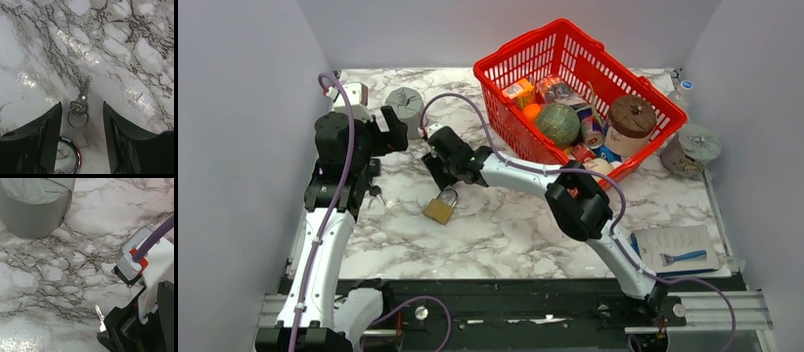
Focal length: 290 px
1. How far from the camera would you say the spot at pixel (81, 237) is (centimetres)? Round it. Say it as you would aloud.
Forty-five centimetres
2. i need the depth for the spot at pixel (62, 270)
Give it in centimetres. Round it. Say it as you would aloud.
Forty-two centimetres
3. Which one is closer up, the spot at pixel (66, 342) or the spot at pixel (124, 224)?
The spot at pixel (66, 342)
4. What distance separates the spot at pixel (7, 334) from the camera (centimetres)? Round it. Say it as you would aloud.
Thirty-eight centimetres
5. Not the pixel distance, the real one: how far is the spot at pixel (7, 334) from the spot at pixel (62, 270) (centimetres)? Round it. Say it as you would aloud.
Twelve centimetres
6. Of the spot at pixel (40, 193) and the spot at pixel (88, 262), which has the smaller depth?
The spot at pixel (40, 193)
7. Any idea how far the spot at pixel (81, 237) is from the spot at pixel (124, 224) (centimetres)? Round it. Say it as you would aloud.
Eight centimetres
